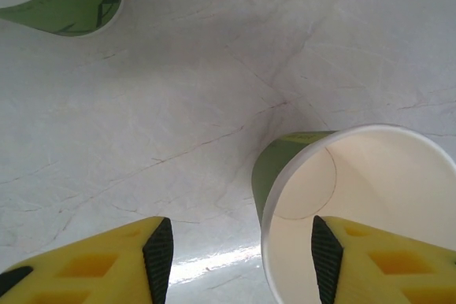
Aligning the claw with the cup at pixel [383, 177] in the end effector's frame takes 80 mm to the right and 35 mm down.
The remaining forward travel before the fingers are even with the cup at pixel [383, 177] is 72 mm.
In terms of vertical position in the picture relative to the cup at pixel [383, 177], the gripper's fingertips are further down.
